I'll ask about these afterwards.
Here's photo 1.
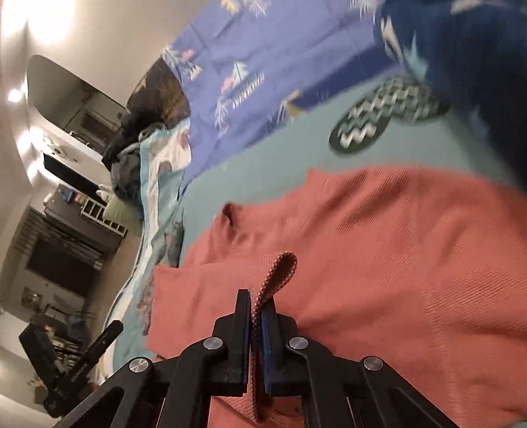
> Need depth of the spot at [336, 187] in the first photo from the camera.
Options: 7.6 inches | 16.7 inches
7.6 inches
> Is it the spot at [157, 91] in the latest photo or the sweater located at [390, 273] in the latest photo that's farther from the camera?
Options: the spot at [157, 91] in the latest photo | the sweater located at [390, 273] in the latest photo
the spot at [157, 91] in the latest photo
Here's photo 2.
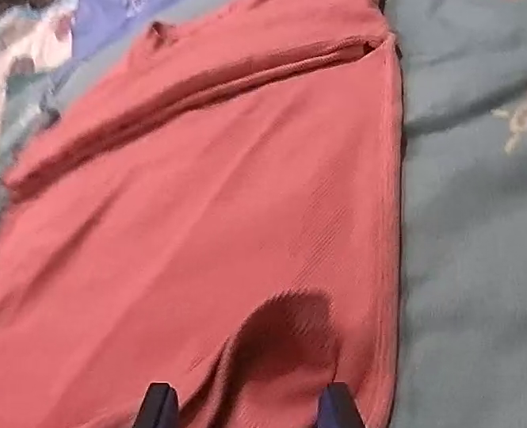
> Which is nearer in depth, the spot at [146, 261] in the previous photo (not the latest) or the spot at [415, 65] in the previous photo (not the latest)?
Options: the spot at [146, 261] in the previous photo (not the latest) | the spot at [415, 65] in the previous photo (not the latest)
the spot at [415, 65] in the previous photo (not the latest)
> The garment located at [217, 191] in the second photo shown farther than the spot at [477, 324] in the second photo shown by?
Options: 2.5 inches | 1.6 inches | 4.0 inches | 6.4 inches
4.0 inches
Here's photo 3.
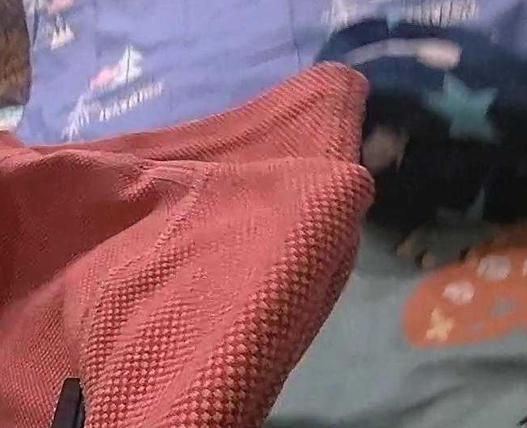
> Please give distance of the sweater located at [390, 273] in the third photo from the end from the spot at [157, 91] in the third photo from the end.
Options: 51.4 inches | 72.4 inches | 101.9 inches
51.4 inches
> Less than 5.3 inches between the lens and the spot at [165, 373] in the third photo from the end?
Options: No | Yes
Yes
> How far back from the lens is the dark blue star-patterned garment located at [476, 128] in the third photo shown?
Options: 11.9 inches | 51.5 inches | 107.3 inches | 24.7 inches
11.9 inches
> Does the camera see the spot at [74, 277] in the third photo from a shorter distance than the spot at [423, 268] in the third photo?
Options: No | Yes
Yes
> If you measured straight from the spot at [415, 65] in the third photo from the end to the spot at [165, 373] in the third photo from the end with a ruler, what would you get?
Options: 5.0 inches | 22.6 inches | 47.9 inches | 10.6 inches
10.6 inches
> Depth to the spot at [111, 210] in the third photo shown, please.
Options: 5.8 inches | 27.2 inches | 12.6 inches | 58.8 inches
5.8 inches
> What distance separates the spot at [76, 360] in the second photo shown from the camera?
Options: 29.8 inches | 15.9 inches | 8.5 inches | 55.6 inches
8.5 inches
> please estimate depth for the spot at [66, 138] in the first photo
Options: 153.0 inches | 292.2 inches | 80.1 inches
80.1 inches
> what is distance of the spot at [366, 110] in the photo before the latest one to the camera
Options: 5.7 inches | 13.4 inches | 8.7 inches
8.7 inches
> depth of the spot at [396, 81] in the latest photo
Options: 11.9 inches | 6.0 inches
11.9 inches
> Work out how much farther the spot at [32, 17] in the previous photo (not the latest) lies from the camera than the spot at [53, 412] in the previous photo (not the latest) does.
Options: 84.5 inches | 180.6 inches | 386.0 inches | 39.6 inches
39.6 inches
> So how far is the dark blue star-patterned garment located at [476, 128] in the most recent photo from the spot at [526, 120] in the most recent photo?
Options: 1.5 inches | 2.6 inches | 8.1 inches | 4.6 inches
1.5 inches
